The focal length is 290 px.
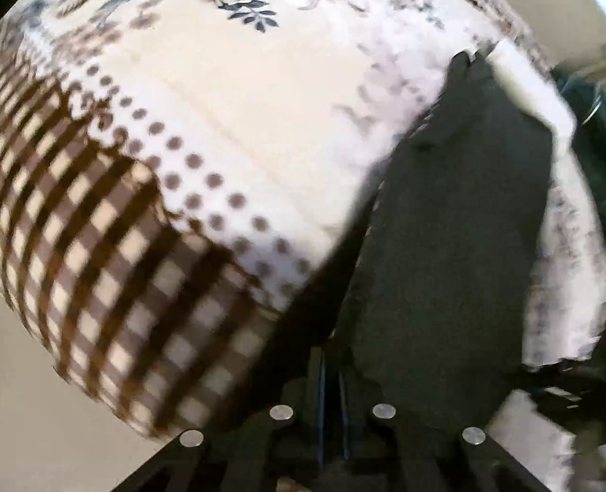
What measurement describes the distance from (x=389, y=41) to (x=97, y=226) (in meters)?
0.336

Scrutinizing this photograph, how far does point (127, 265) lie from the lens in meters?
0.140

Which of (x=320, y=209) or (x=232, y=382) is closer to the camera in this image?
(x=232, y=382)

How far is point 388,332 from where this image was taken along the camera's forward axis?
0.175m

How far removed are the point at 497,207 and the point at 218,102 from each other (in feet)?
0.872

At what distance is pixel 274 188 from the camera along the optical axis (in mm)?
184

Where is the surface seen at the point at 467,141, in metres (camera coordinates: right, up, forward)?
(0.163, 0.112, 0.247)

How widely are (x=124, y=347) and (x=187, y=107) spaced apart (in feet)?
0.505

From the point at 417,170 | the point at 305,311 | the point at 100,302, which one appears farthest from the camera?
the point at 417,170

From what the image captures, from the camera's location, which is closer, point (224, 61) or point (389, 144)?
point (224, 61)

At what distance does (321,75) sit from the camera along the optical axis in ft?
0.716

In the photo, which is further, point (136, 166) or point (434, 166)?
point (434, 166)

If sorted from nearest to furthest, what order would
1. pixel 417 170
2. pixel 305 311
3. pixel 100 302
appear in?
pixel 100 302 < pixel 305 311 < pixel 417 170

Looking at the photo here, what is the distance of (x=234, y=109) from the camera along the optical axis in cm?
18.3

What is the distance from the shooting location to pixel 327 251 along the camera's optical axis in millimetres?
190

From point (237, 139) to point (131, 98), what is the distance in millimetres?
85

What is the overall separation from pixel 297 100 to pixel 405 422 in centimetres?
21.6

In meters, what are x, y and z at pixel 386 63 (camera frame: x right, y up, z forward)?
(0.082, 0.196, 0.253)

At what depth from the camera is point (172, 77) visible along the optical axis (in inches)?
6.55

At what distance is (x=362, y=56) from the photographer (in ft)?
0.793

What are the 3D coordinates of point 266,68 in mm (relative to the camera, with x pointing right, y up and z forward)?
(-32, 143, 199)

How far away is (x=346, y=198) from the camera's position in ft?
0.674

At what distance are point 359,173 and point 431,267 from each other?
8.9 centimetres
